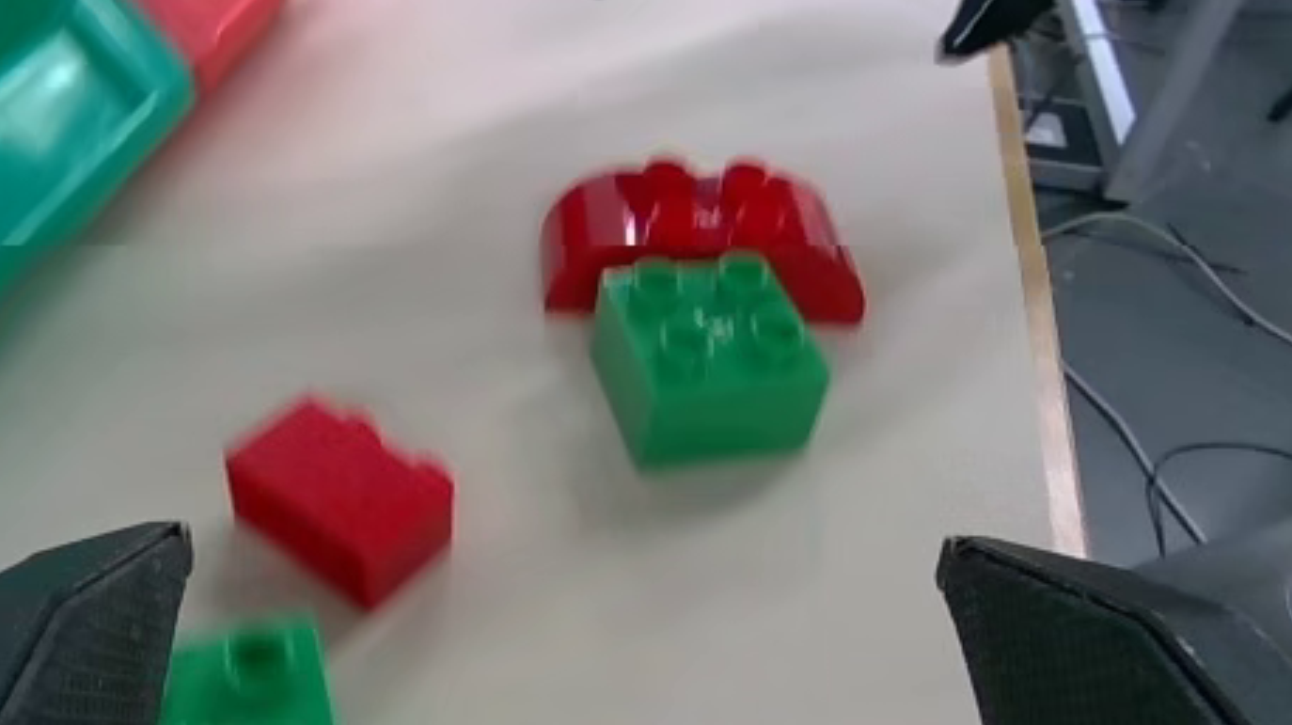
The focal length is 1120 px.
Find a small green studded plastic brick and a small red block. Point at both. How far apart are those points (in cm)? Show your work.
Small green studded plastic brick: pixel (709, 365), depth ~ 19.2 cm
Small red block: pixel (359, 509), depth ~ 17.7 cm
Difference in the image plane ~ 6.4 cm
Depth difference = 19.2 - 17.7 = 1.5 cm
Straight-line distance = sqrt(difference in the image plane**2 + depth difference**2) = sqrt(6.4**2 + 1.5**2) = 6.6 cm
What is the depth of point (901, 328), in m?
0.221
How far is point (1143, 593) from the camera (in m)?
0.080
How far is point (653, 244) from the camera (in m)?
0.219
